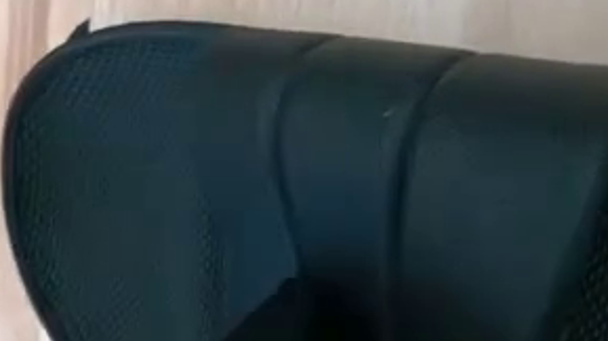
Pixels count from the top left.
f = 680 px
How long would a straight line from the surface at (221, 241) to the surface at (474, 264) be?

1.8 inches

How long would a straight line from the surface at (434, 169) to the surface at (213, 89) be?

1.8 inches

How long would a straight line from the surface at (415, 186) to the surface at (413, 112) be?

0.4 inches

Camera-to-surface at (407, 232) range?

3.5 inches

